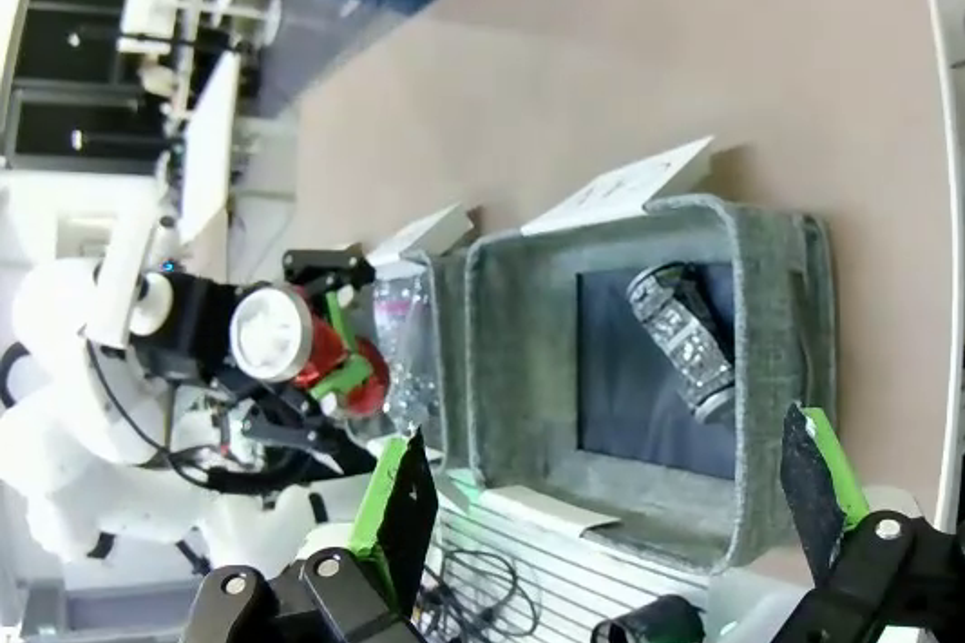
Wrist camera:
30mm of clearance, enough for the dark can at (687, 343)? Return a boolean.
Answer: False
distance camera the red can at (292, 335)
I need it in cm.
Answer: Looks like 34.3cm.
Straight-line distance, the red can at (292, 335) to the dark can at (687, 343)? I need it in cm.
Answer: It comes to 25.7cm.
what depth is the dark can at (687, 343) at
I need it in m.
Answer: It's roughly 0.450m from the lens.
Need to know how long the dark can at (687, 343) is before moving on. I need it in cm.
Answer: It measures roughly 11.6cm.
